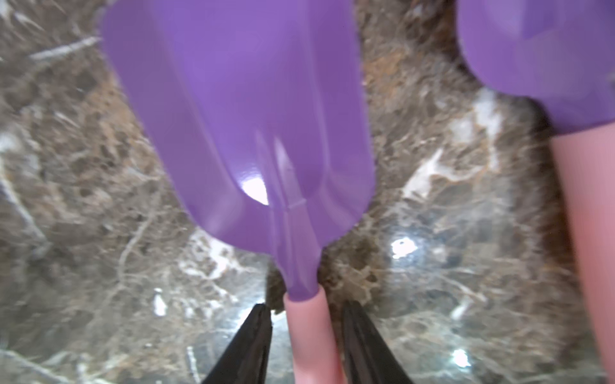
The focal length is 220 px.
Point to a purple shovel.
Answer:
[239,109]

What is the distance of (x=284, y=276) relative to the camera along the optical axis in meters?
0.087

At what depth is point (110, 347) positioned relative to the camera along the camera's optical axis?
4.71 inches

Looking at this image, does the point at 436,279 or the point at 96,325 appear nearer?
the point at 436,279

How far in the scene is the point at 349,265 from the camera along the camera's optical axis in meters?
0.093

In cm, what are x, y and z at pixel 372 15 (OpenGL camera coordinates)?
(2.2, 5.6, -7.4)

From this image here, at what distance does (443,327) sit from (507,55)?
9.8cm

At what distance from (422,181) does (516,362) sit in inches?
3.42

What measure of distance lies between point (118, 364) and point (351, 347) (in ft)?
0.447

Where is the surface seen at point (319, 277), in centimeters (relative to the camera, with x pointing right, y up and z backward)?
(0.6, -3.6, -9.6)

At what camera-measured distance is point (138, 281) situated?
4.27 inches

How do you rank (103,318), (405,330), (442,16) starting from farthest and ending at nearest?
(103,318) > (405,330) > (442,16)

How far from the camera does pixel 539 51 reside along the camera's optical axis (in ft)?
0.202

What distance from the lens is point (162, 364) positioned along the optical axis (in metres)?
0.118

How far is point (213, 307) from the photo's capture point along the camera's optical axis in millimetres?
106

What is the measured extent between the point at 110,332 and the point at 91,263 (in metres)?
0.039

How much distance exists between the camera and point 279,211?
0.280 feet

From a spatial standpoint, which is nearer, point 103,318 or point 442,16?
point 442,16
